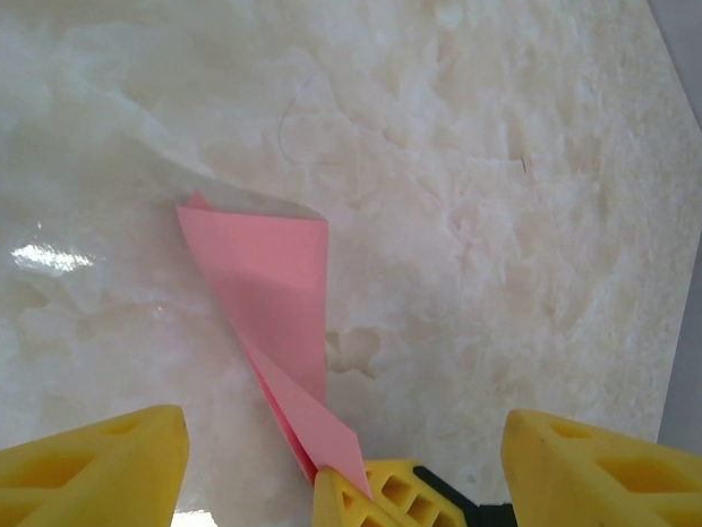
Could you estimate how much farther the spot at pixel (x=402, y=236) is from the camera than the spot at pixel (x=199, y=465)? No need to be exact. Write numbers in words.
Seven centimetres

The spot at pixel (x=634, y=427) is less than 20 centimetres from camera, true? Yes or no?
No

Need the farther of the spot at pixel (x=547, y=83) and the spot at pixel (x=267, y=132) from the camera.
The spot at pixel (x=547, y=83)

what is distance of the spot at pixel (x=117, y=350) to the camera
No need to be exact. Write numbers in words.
Sixteen centimetres

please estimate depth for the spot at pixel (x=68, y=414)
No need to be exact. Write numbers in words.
Fifteen centimetres

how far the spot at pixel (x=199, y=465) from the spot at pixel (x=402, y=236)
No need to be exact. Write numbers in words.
Fifteen centimetres

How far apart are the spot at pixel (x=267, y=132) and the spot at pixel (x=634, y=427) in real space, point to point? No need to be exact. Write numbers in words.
Fifty-eight centimetres

